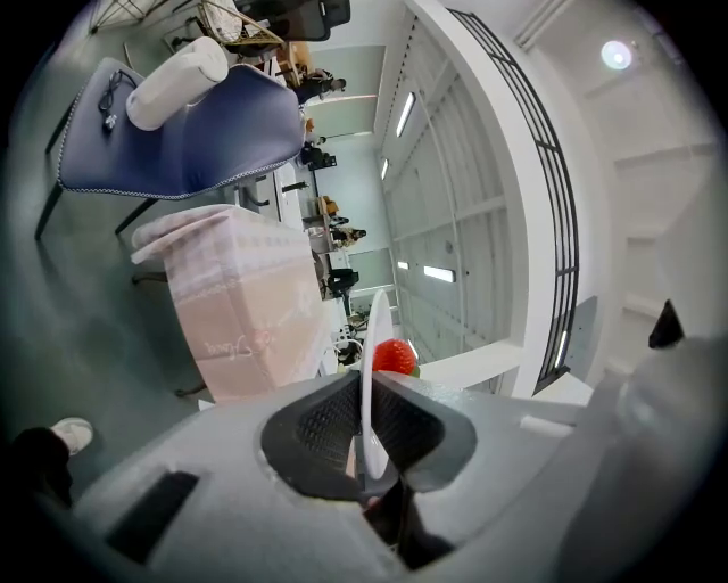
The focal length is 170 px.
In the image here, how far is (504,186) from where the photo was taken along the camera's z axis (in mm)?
1200

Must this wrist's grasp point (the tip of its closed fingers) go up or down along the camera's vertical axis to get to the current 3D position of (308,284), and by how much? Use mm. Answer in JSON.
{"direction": "up", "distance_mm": 80}

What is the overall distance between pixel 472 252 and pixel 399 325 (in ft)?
12.49

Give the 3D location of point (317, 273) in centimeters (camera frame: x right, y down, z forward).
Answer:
(-67.5, -22.5, 243.5)

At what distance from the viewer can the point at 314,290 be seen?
0.90 meters

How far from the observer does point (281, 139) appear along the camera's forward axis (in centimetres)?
39.6

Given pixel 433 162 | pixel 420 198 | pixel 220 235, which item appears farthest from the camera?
pixel 420 198

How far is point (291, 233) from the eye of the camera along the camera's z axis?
710 mm

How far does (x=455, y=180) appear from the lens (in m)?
2.24

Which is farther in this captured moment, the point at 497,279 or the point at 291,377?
the point at 497,279

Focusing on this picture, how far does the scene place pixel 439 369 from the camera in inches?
56.04

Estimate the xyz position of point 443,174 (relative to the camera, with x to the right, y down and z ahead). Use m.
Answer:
(1.367, -1.995, 2.508)

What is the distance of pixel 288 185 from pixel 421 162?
3.21m

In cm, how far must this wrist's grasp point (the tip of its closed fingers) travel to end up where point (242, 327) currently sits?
40.2

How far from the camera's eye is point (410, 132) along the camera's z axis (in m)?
2.74

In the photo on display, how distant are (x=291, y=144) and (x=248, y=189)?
46.10 inches

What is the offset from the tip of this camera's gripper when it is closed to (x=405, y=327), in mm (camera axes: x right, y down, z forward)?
(1387, 1241, 5547)

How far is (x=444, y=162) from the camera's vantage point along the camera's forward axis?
2.26 metres

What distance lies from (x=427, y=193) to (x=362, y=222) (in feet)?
7.91

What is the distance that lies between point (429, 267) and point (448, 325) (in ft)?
4.22

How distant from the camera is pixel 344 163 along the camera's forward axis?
4532 millimetres

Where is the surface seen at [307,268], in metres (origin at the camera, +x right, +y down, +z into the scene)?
(-0.294, -0.110, 0.861)

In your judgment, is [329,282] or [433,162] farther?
[329,282]

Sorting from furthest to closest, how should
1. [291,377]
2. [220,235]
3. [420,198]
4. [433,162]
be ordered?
[420,198] > [433,162] > [291,377] > [220,235]

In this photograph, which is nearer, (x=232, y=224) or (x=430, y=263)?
(x=232, y=224)

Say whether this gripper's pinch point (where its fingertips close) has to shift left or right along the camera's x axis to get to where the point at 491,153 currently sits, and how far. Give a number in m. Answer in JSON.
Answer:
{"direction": "right", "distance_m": 1.476}

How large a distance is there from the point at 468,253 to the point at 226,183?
9.705ft
